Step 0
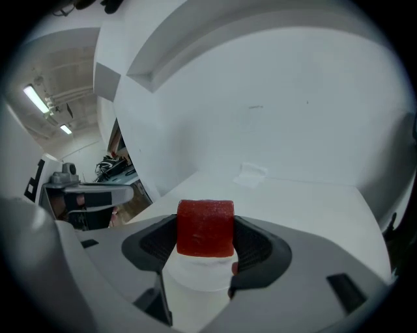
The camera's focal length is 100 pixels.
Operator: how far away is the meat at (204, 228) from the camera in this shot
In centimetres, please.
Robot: 8.5
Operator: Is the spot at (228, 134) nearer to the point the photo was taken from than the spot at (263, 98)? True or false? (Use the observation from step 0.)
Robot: false
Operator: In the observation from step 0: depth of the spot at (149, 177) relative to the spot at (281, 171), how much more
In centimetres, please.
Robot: 27.4
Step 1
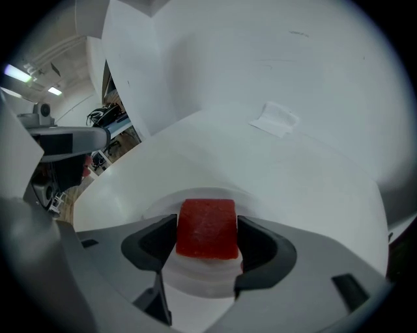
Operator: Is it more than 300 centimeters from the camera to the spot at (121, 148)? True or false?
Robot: false
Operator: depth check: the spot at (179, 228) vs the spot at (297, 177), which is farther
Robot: spot at (297, 177)
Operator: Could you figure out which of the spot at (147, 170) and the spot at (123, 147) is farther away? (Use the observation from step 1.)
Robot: spot at (123, 147)
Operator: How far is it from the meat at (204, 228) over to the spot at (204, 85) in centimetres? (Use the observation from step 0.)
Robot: 46.3
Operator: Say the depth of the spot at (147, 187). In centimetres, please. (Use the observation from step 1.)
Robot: 17.4
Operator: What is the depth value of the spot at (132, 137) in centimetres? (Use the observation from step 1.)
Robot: 182.1
